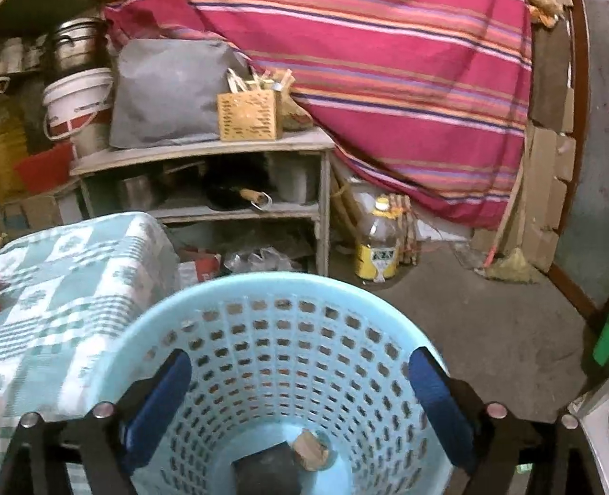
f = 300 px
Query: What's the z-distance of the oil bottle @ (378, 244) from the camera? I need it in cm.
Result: About 101.2 cm.
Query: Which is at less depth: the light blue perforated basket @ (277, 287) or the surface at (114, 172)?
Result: The light blue perforated basket @ (277, 287).
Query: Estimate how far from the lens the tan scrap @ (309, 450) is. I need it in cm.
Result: About 27.8 cm.
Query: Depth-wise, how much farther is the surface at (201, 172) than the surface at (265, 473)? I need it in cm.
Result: About 77.3 cm.
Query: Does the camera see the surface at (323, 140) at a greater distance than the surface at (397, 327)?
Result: Yes.
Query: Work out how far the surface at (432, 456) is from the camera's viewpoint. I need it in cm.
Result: About 13.2 cm.
